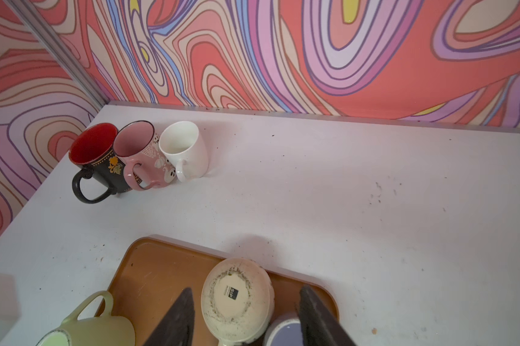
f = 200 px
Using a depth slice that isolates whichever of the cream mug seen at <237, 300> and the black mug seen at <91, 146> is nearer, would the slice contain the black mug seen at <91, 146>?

no

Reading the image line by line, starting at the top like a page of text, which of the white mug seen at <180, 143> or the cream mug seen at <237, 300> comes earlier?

the white mug

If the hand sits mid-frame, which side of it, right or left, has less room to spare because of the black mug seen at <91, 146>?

left

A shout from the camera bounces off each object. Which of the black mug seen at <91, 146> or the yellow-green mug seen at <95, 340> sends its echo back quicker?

the yellow-green mug

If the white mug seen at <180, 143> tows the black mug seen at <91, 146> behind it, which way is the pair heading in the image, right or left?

right

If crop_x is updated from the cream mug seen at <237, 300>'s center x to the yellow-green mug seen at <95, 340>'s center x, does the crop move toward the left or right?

left

